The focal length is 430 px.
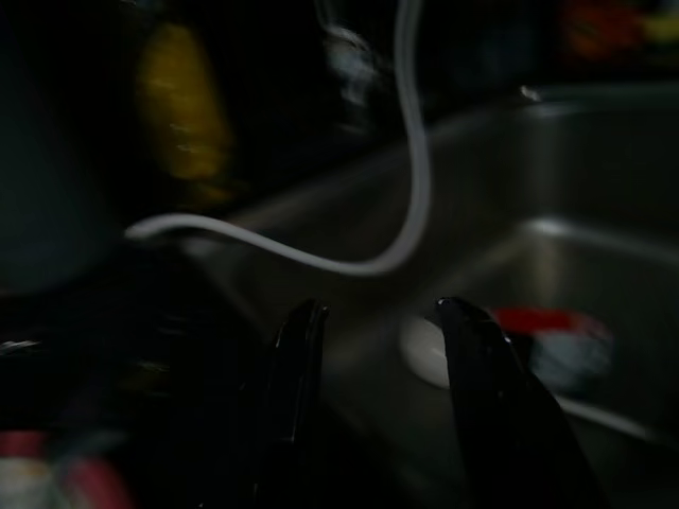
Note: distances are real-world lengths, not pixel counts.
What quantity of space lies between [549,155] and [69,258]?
0.544 metres

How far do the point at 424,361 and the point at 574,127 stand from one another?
0.349 metres

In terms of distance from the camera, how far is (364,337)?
485mm

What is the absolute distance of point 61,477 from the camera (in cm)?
14.9

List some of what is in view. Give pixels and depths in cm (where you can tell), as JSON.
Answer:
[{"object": "cup", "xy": [552, 330]}, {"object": "white spoon", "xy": [425, 349], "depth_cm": 43.9}]

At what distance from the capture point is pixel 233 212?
0.411m

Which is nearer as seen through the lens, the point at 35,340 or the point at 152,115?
the point at 35,340

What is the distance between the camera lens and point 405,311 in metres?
0.512

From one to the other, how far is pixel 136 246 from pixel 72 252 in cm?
5.3

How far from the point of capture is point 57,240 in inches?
12.33

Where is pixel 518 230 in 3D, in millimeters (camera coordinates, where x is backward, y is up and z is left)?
(-594, 32, -250)

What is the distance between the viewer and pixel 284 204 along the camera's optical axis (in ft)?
1.402

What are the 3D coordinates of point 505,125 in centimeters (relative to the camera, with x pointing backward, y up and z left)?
(-55.0, 16.5, -21.6)

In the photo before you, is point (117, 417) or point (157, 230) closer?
point (117, 417)

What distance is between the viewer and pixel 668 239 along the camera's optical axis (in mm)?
495

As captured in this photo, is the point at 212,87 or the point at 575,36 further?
the point at 575,36

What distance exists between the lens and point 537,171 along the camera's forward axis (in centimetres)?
56.5

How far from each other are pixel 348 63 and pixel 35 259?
348mm
